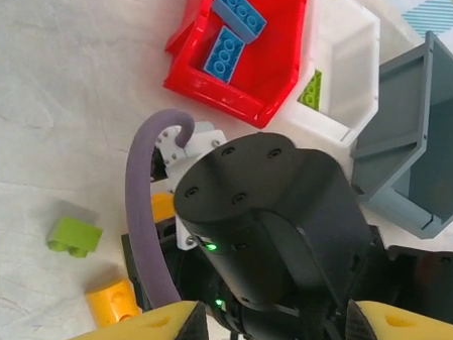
**What left-right and up-down translation of the end effector aligns it with the blue brick at pixel (x=237, y=13), leaving depth alone, in centimetres? Round it. Spell it out.**
Left by four centimetres, up by four centimetres

**Say whether the lime green brick at pixel (x=74, y=236) is left of the gripper.**
Yes

**How far sideways must you move the gripper to be aligned with the red container at pixel (x=264, y=79), in centimetres? Round it. Spell it out.**
Left by one centimetre

